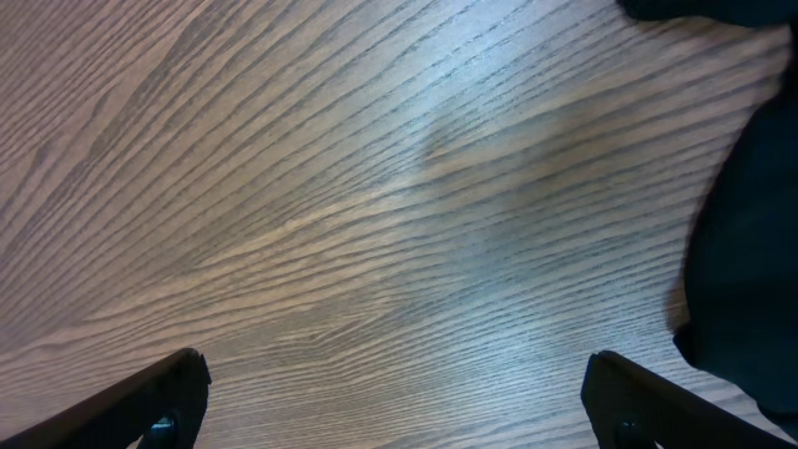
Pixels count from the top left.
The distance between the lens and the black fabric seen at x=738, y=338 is 17.6cm.
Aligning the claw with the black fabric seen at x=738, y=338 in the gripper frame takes 15.0cm right and 4.8cm down.
